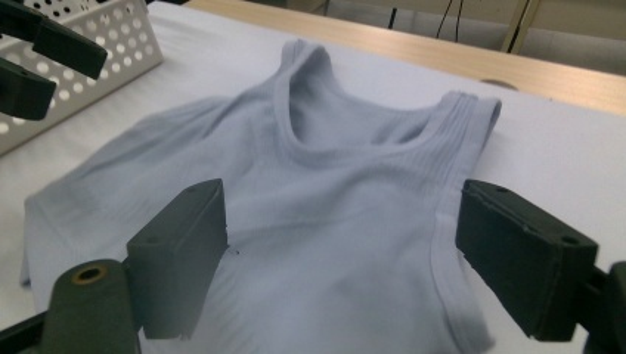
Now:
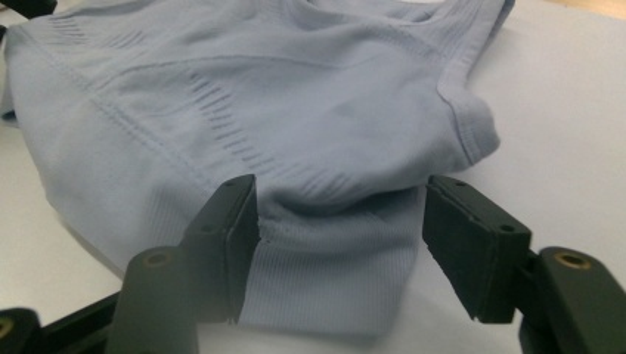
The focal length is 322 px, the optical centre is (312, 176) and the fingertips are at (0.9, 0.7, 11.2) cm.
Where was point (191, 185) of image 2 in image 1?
out of view
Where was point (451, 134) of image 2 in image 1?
[448, 341]
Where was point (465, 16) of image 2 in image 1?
[454, 137]
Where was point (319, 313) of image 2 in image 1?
out of view
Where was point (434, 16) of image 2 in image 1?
[424, 133]
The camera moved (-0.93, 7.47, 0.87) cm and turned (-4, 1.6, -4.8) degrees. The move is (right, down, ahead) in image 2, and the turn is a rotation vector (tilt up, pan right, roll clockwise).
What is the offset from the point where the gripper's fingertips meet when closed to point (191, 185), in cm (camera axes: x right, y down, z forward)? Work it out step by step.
In image 1: out of view, so can't triangulate
Estimated depth: about 10.3 cm
Right of the camera = (x - centre x) * depth / focal length = (191 - 312) * 10.3 / 322 = -3.9 cm
Down from the camera = (y - centre y) * depth / focal length = (185 - 176) * 10.3 / 322 = 0.3 cm
Offset = (right, down, depth) - fingertips = (-3.9, 0.3, 10.3) - (0.9, 0.7, 11.2) = (-4.8, -0.4, -0.9) cm
Between the fingers? maybe
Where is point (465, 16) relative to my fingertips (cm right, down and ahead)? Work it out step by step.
In image 1: (454, 137)
Lens distortion: small
Without the rotation = (454, 137) rotated by (4, -1.6, 4.8) degrees = (448, 126)
Parallax in y = 126 - 16 = 110 px
Pixels from centre = 126 - 176 = -50 px
Depth = (focal length * move down - pixels from centre * move ahead) / parallax = (322 * 7.47 - (-50) * 0.87) / 110 = (2405.34 - (-43.5)) / 110 = 2448.84 / 110 = 22.3 cm
Right of the camera: about 10.7 cm
Down from the camera: about -11.2 cm
Offset = (right, down, depth) - fingertips = (10.7, -11.2, 22.3) - (0.9, 0.7, 11.2) = (9.8, -11.9, 11.1) cm
Between the fingers? no
